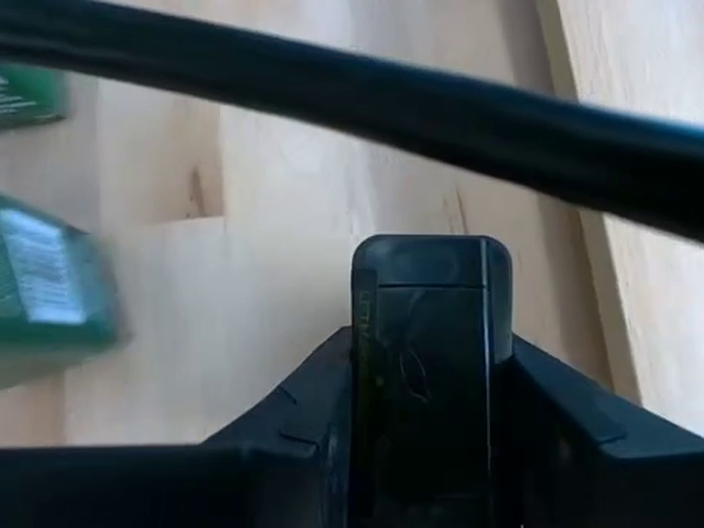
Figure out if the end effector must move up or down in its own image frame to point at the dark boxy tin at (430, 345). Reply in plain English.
It's up.

